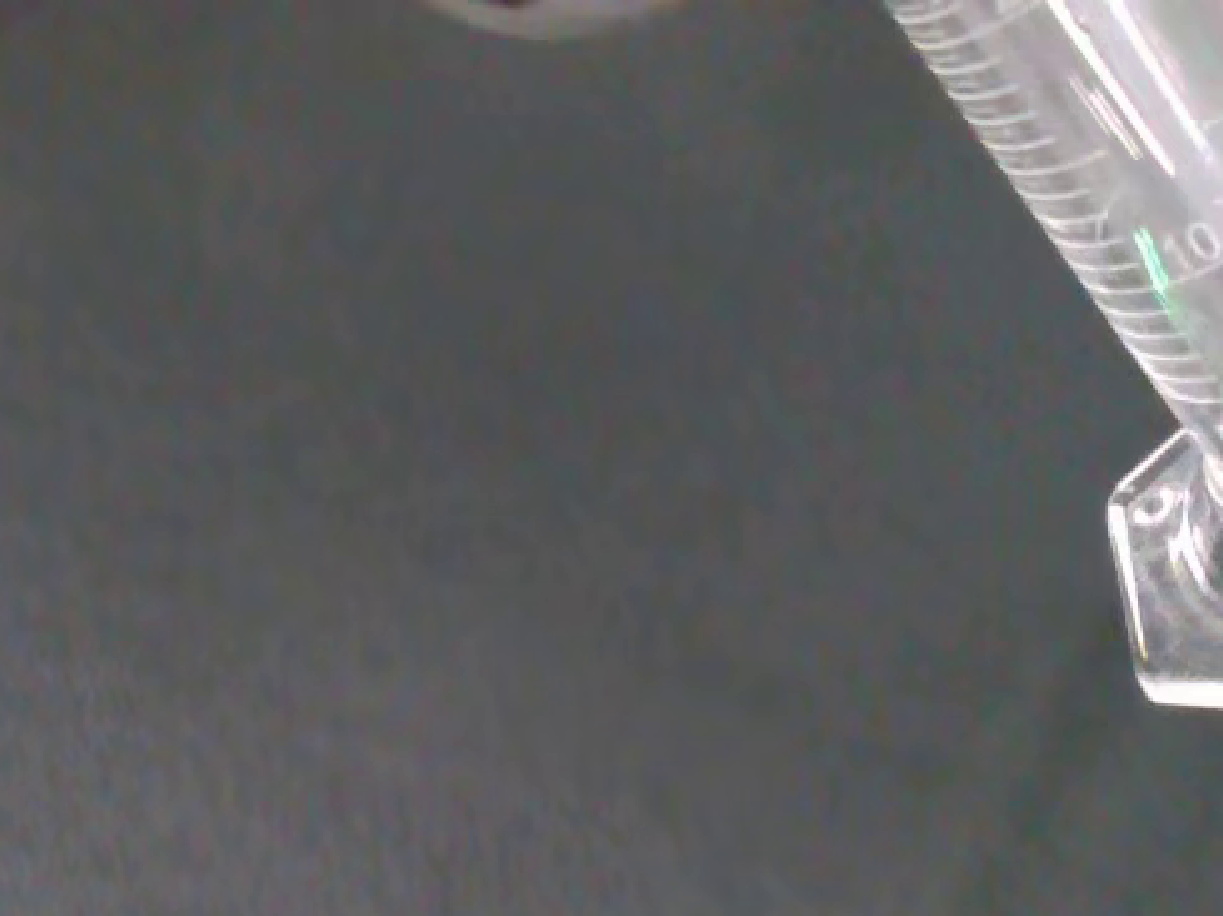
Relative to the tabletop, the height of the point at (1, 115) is 0.0 cm.
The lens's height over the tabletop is 27.8 cm.
